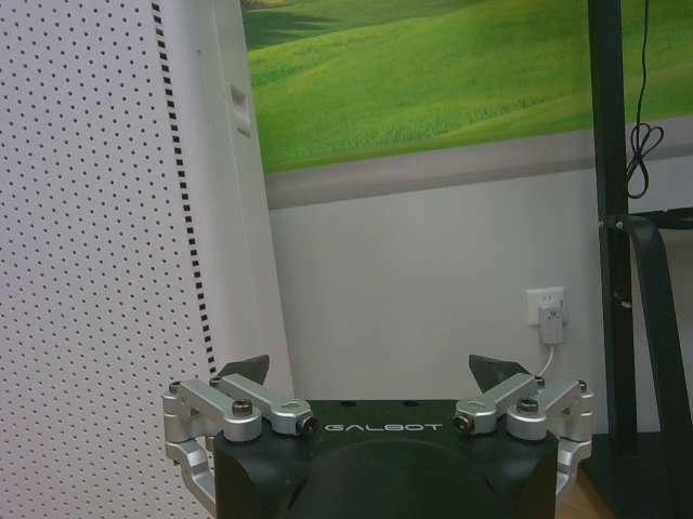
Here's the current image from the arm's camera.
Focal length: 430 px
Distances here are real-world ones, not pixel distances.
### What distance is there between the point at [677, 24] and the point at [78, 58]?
~109.4 cm

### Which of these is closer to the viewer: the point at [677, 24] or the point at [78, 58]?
the point at [78, 58]

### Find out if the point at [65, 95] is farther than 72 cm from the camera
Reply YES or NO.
NO

